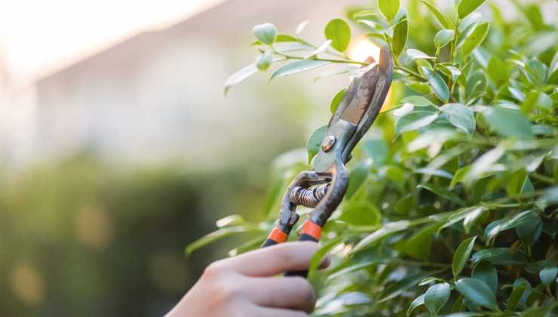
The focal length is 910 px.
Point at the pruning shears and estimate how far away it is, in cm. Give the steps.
Pixel: (334, 154)
Endpoints: (286, 274), (388, 50)
Size in the image = sqrt((388 - 286)^2 + (274 - 50)^2) = 246 px
Physical size: about 15.1 cm
Depth = focal length * physical size / size in the image = 910 * 15.1 / 246 = 55.9 cm
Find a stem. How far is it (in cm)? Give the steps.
Pixel: (320, 59)
Endpoints: (273, 53), (368, 64)
Size in the image = sqrt((368 - 273)^2 + (64 - 53)^2) = 96 px
Physical size: about 6.0 cm
Depth = focal length * physical size / size in the image = 910 * 6.0 / 96 = 56.9 cm
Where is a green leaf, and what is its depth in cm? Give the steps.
Pixel: (217, 236)
Endpoints: (185, 249), (256, 228)
Size in the image = sqrt((256 - 185)^2 + (249 - 228)^2) = 74 px
Physical size: about 5.8 cm
Depth = focal length * physical size / size in the image = 910 * 5.8 / 74 = 71.3 cm
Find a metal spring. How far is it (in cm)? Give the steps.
Pixel: (308, 195)
Endpoints: (290, 199), (326, 191)
Size in the image = sqrt((326 - 290)^2 + (199 - 191)^2) = 37 px
Physical size: about 2.2 cm
Depth = focal length * physical size / size in the image = 910 * 2.2 / 37 = 54.1 cm
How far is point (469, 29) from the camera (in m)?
0.582
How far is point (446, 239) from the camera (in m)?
0.640
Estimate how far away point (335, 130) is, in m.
0.565
